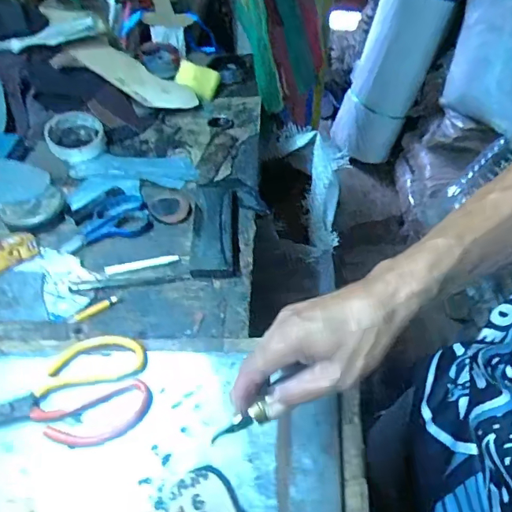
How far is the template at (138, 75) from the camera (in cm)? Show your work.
Endpoints: (72, 45), (188, 108)
Actual size ~ 23.9 cm
Apparent size = sqrt((188 - 72)**2 + (108 - 45)**2) = 132 px
Focal length ~ 460 px
Depth = focal length * actual size / apparent size = 460 * 23.9 / 132 = 83.3 cm
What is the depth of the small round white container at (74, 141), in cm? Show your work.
Endpoints: (44, 137), (106, 137)
Actual size ~ 9.9 cm
Apparent size = 106 - 44 = 62 px
Depth = focal length * actual size / apparent size = 460 * 9.9 / 62 = 73.5 cm
